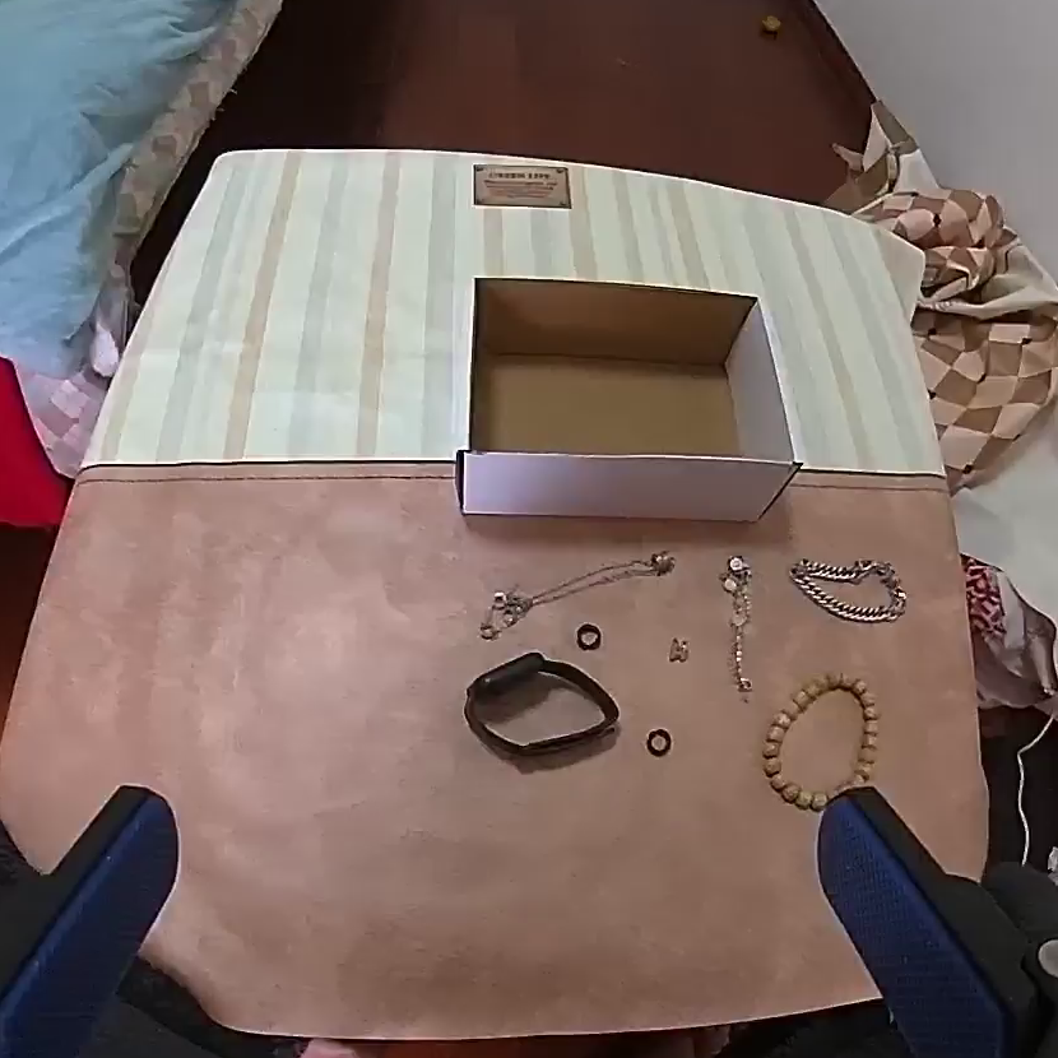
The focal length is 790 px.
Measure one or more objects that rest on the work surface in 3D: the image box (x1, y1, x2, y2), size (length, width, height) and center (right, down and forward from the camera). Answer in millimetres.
white cardboard box: [458, 278, 798, 521]; [183, 137, 70]; [56, -75, 448] mm

